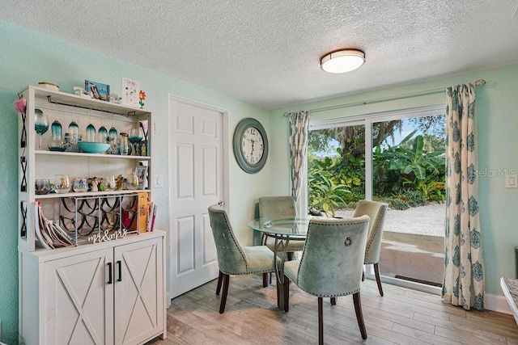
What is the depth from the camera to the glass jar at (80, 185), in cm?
177.1
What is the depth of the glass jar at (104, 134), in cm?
194.7
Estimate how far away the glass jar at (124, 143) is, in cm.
204.1
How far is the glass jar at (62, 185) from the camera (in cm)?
171.2
